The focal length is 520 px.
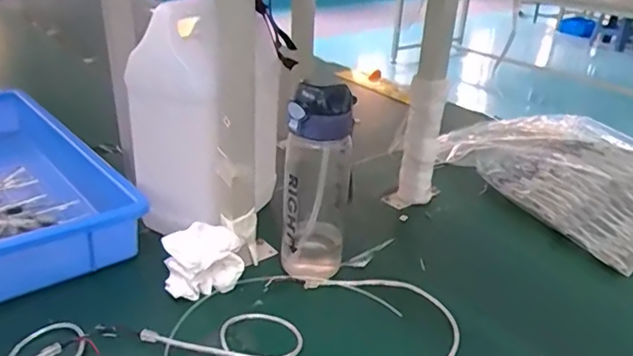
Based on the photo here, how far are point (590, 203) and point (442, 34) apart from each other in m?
0.34

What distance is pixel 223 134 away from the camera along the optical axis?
588 mm

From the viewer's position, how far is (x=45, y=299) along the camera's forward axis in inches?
22.00

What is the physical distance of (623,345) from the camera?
0.84 m

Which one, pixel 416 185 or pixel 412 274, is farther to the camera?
pixel 416 185

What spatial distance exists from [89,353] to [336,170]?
32.0cm

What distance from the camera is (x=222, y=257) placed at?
58.2 cm

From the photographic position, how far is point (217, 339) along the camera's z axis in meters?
0.52

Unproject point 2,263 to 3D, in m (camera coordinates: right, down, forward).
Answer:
(-0.308, 0.083, 0.509)

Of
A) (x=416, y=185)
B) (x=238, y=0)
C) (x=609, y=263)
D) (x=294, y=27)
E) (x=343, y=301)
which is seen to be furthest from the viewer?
(x=294, y=27)

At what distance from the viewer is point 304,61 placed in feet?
3.19

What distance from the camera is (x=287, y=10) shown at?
0.87m

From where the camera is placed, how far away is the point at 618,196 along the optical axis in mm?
773

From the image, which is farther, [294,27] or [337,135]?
[294,27]

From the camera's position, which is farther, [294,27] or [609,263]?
[294,27]

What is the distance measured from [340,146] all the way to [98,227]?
0.28 meters

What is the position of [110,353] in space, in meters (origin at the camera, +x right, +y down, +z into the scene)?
(-0.197, 0.168, 0.497)

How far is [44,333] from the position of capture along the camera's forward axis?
0.51 metres

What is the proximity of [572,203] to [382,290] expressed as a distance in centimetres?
35.9

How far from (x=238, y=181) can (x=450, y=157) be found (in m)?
0.47

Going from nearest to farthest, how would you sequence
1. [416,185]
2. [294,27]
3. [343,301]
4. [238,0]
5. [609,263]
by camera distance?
[238,0] → [343,301] → [609,263] → [416,185] → [294,27]

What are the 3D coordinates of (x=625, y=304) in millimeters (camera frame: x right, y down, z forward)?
(496, 203, 834)

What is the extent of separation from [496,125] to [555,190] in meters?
0.29
